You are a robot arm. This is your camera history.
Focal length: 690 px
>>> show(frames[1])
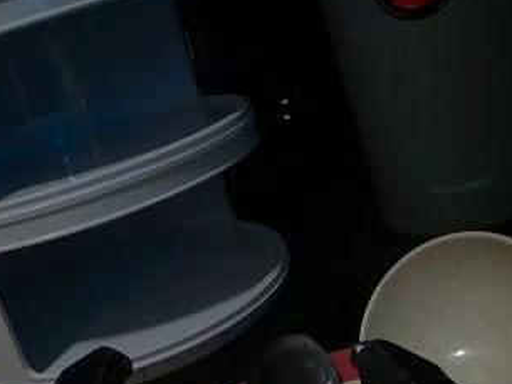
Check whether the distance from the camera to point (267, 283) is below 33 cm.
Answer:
no
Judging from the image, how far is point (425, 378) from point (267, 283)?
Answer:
32.5 cm
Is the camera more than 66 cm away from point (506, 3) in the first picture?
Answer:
no
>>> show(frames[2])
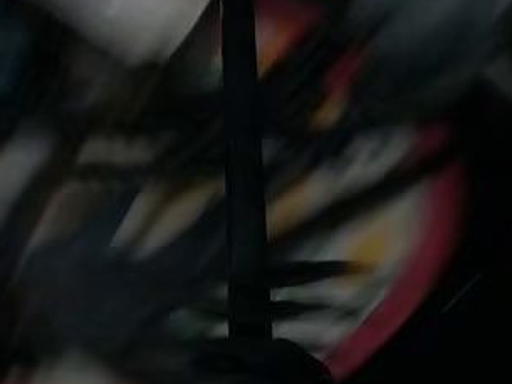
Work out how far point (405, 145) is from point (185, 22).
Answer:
8.8 cm
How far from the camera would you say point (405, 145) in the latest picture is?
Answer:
24.4 cm
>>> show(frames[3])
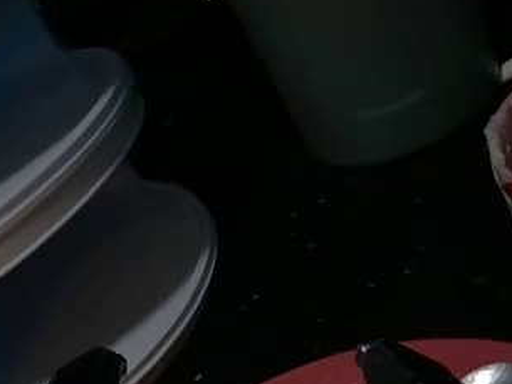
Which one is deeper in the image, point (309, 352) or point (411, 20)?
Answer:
point (411, 20)
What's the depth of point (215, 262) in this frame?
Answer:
36.1 cm
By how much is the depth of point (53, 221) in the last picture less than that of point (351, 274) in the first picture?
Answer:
16.8 cm
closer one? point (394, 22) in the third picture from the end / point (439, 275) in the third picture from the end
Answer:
point (439, 275) in the third picture from the end
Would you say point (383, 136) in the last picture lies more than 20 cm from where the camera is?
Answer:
yes
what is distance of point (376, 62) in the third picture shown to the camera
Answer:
35.6 cm
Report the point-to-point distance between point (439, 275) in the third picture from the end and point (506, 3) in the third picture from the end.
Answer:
21.3 cm
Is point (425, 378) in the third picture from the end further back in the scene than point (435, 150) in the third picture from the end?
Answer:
no
